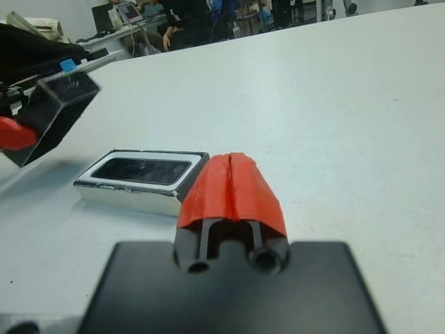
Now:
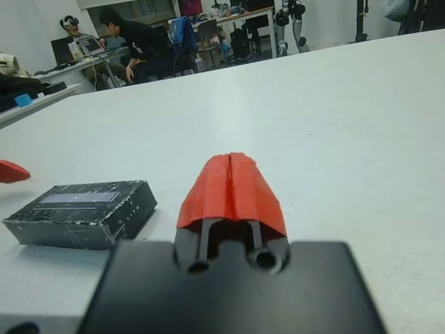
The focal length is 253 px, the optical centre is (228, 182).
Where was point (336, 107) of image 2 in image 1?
[417, 73]
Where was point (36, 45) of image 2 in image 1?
[77, 12]
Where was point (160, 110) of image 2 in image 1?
[207, 76]
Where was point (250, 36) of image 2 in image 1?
[292, 2]
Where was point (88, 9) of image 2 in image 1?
out of view
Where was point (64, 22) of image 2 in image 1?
out of view
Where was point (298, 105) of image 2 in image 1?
[368, 70]
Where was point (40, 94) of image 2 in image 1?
[83, 60]
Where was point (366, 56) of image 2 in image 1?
[444, 19]
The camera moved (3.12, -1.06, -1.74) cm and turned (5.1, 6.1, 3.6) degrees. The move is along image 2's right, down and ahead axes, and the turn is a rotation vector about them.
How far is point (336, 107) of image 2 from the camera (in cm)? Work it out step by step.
Same point in image 1: (417, 73)
Lens distortion: small
Without the rotation = (417, 73) rotated by (-5.1, -6.1, -3.6) degrees = (367, 95)
Disparity in x = 367 - 336 = 31 px
Pixels from centre = 367 - 228 = 139 px
Depth = (focal length * move right - pixels from centre * move ahead) / disparity = (253 * 3.12 - 139 * (-1.74)) / 31 = (789.36 - (-241.86)) / 31 = 1031.22 / 31 = 33.3 cm
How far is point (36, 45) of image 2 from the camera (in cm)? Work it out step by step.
Same point in image 1: (77, 12)
Lens distortion: small
Without the rotation = (77, 12) rotated by (-5.1, -6.1, -3.6) degrees = (37, 43)
Disparity in y = 43 - 45 = -2 px, too small to triangulate
Depth: about 250.4 cm
